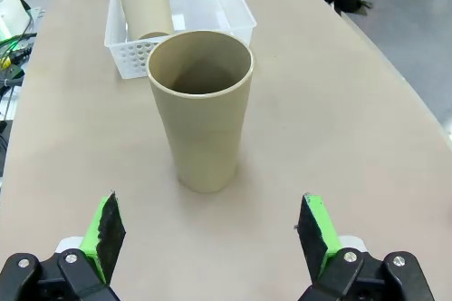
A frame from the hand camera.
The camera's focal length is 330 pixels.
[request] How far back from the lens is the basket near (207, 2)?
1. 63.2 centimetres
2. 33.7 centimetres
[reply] 1
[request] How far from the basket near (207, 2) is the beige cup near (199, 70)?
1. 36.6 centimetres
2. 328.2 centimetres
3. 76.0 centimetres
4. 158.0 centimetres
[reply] 1
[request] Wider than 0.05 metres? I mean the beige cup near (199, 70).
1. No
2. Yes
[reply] 2
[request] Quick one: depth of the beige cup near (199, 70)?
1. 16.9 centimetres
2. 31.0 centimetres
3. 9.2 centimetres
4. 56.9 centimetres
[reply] 2
